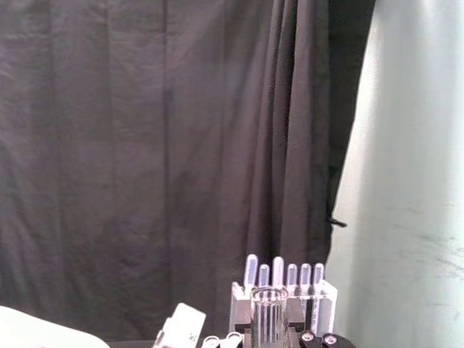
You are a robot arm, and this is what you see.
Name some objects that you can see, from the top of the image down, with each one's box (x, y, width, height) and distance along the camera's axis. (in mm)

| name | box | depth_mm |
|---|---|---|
| plastic test tube | [243, 254, 15, 42] | 487 |
| plastic test tube | [272, 256, 12, 32] | 503 |
| plastic test tube | [310, 263, 14, 72] | 526 |
| plastic test tube | [299, 263, 12, 56] | 522 |
| plastic test tube | [258, 264, 12, 23] | 497 |
| plastic test tube | [286, 264, 12, 33] | 512 |

